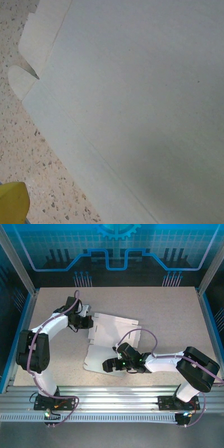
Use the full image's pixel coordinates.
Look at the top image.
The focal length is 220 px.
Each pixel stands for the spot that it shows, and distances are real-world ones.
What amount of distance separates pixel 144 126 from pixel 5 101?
0.505 feet

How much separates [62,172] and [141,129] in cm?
7.4

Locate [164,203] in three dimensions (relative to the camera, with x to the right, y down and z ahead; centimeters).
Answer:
(2.8, 4.8, 11.4)

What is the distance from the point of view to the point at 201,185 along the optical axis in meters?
0.102

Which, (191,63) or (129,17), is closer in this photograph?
(191,63)

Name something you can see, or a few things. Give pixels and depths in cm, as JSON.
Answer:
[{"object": "paper box", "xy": [174, 87], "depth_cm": 11.3}]

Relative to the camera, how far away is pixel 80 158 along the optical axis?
0.502 ft

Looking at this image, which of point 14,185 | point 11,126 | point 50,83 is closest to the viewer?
point 14,185

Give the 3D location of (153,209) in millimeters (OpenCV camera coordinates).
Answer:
(23, 53, 117)

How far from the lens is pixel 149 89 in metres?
0.122

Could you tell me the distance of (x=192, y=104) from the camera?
0.107 metres

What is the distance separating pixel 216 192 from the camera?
0.320 ft

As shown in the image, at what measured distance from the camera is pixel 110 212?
0.444ft

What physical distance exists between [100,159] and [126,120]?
0.032 metres

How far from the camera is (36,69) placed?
19.0cm

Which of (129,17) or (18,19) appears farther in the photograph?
(18,19)

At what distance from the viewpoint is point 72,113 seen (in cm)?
16.1

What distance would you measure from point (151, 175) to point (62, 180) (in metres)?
0.074
